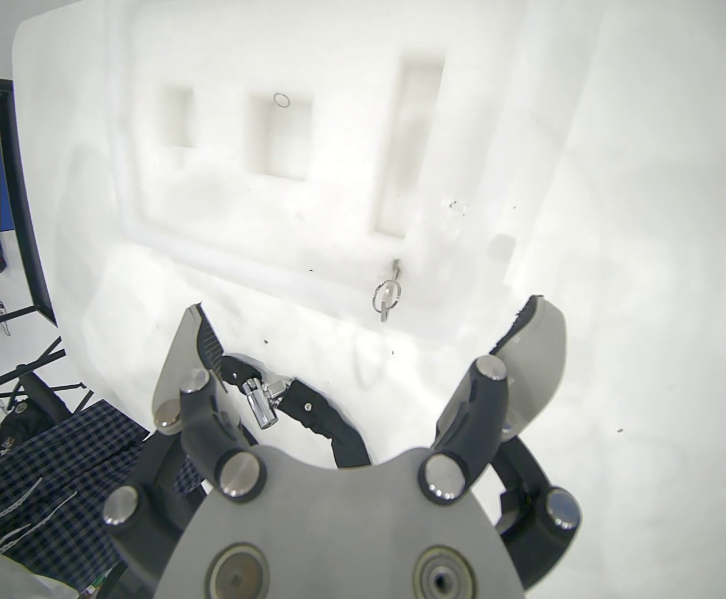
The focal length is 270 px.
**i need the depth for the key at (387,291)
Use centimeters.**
17.7

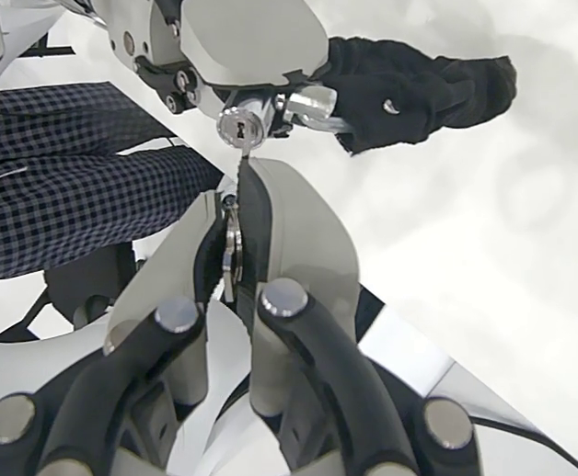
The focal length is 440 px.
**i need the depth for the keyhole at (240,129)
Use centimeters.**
15.3

